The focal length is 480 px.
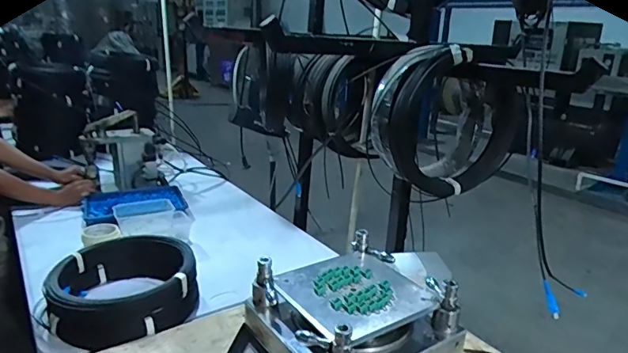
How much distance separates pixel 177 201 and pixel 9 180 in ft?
1.837

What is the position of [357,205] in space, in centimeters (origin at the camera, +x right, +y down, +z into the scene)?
(12.9, 8.6, 142.2)

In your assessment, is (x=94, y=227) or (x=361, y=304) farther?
(x=94, y=227)

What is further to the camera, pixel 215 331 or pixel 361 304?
pixel 215 331

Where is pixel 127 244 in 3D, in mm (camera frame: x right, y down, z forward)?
(-449, 165, 1150)

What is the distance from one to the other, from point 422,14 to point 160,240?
811mm

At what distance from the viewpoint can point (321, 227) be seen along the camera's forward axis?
2683 mm

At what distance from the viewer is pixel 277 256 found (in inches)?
51.75

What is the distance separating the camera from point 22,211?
5.671 feet

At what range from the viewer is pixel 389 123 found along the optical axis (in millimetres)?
993

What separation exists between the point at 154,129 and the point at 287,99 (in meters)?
1.536

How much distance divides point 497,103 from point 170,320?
87.2 centimetres

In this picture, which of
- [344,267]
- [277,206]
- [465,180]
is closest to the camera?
[344,267]

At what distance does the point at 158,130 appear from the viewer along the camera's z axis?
2.697m

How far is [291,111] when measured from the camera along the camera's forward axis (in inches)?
54.44

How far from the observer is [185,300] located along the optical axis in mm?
1030

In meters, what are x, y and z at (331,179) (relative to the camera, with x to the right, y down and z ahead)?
(0.086, 0.013, 2.314)

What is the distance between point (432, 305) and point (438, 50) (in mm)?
567

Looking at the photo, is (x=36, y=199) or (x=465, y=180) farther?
(x=36, y=199)

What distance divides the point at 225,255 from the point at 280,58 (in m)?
0.555

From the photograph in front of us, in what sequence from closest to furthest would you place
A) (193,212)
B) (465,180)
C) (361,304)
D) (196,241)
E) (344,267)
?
(361,304) → (344,267) → (465,180) → (196,241) → (193,212)

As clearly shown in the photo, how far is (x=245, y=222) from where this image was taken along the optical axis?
1.486 metres

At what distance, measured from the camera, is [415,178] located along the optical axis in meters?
1.063
